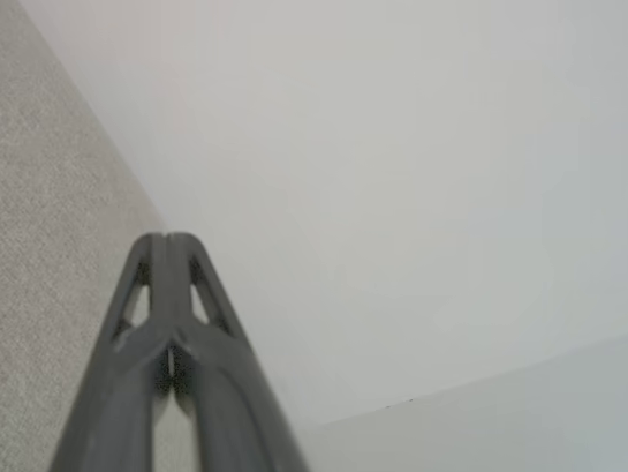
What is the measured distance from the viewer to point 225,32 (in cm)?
56.3

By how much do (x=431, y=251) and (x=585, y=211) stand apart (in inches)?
6.68

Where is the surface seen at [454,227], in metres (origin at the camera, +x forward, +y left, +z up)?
(0.729, -0.160, 0.013)

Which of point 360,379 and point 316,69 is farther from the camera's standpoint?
point 360,379

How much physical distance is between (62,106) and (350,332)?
1.849 feet

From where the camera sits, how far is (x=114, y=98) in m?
0.587

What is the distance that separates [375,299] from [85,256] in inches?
21.00

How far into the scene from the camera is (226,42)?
1.862 ft

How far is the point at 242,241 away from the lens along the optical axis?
0.715m

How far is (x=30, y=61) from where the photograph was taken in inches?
12.67

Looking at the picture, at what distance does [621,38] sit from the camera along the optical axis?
1.911ft

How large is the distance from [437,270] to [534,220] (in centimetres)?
12.3

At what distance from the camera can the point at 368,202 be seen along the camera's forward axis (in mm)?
699

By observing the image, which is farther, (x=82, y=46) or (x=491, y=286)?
(x=491, y=286)

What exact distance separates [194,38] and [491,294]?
49.1 centimetres

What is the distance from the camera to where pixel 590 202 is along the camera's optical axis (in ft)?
2.343

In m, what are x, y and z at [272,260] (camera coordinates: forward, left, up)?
(0.737, 0.053, -0.030)

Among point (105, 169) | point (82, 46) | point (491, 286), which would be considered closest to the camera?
point (105, 169)

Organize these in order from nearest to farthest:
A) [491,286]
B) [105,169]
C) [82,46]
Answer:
[105,169], [82,46], [491,286]

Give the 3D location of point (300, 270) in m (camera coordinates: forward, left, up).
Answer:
(0.750, 0.019, -0.043)

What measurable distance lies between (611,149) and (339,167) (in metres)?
0.279

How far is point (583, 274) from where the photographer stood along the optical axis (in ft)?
2.548

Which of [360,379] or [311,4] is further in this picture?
[360,379]
